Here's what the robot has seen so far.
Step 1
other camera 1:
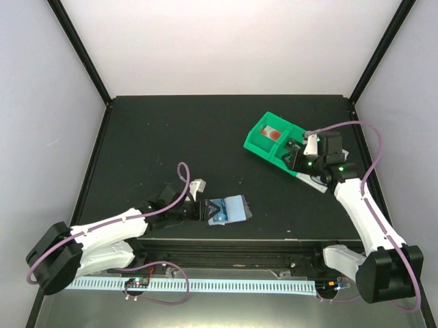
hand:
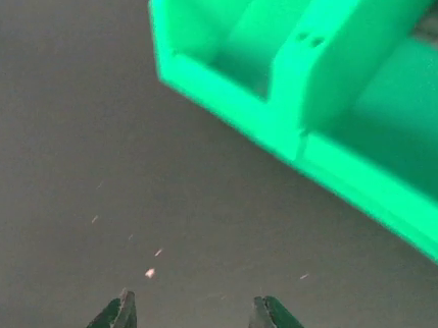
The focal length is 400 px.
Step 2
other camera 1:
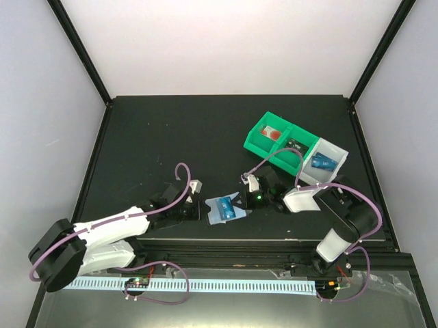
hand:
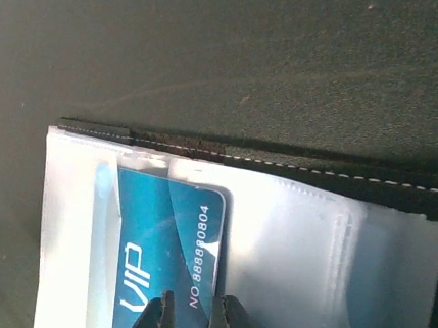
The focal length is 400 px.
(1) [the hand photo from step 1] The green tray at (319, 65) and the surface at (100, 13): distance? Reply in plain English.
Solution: Approximately 11.6 inches.
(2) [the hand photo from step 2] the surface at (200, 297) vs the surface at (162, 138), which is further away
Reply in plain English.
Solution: I think the surface at (162, 138).
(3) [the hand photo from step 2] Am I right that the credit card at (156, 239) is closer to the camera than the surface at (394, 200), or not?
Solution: No.
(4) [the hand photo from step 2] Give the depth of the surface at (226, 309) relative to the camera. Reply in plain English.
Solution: Estimated at 3.3 inches.
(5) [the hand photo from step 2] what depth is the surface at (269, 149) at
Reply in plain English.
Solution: About 3.9 inches from the camera.
